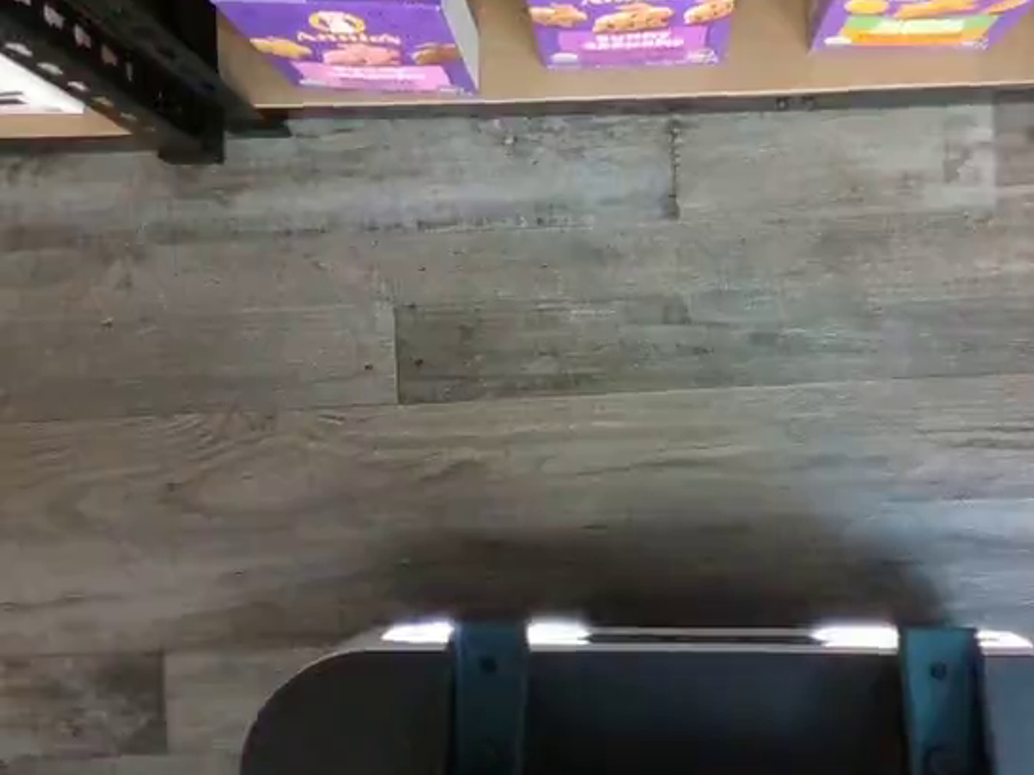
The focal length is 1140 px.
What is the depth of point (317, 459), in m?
0.95
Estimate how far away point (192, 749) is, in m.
0.94
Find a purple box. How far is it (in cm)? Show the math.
Position in the image: (347, 18)
Endpoints: (231, 19), (472, 19)
Span in the image = 472 - 231 = 241 px
True span ≈ 16.0 cm
Depth = focal length × true span / span in the image = 1140 × 16.0 / 241 = 75.7 cm
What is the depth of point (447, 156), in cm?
95.5
